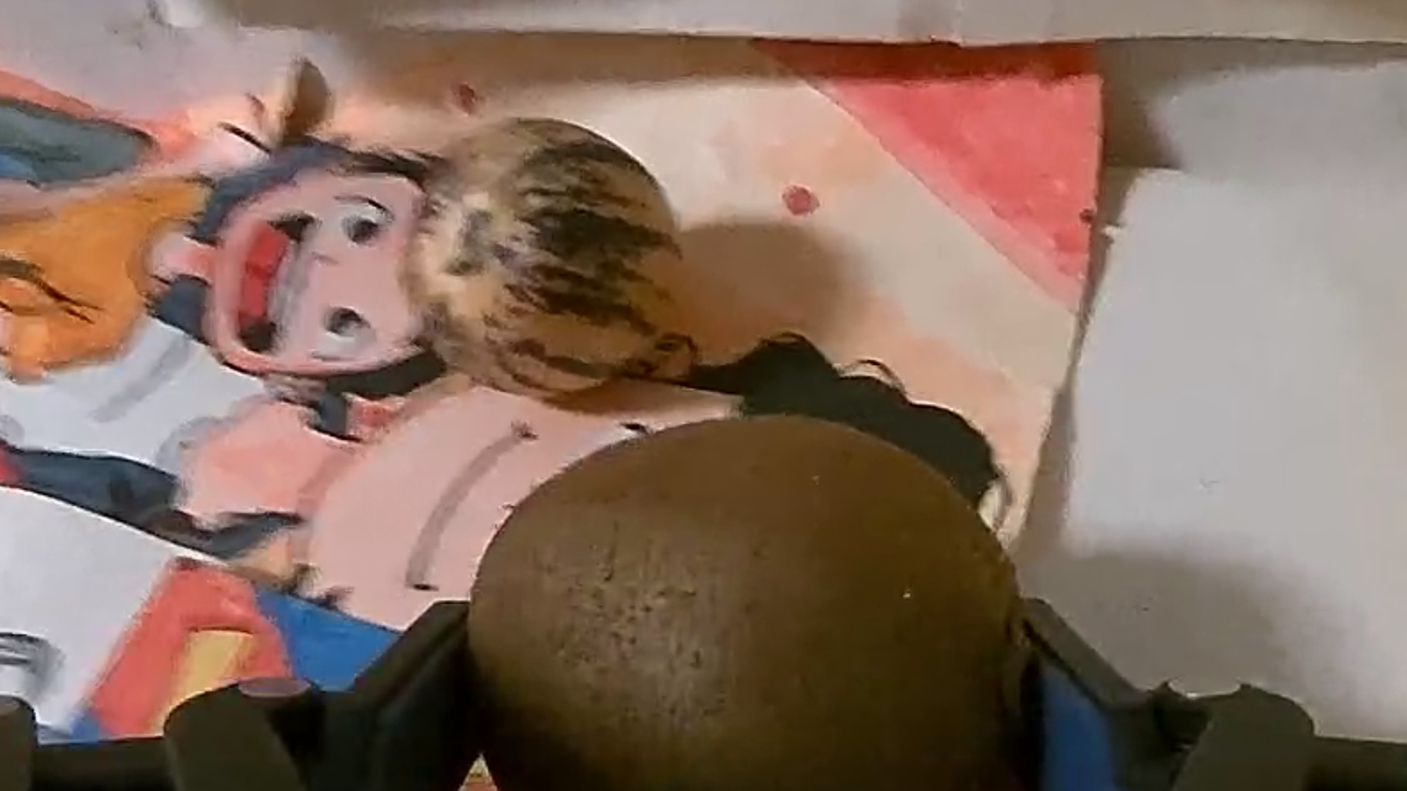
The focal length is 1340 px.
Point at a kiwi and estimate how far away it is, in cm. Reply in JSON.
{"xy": [740, 644], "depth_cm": 11.5}
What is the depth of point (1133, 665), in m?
0.176
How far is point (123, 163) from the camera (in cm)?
34.3
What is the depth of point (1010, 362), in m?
0.231
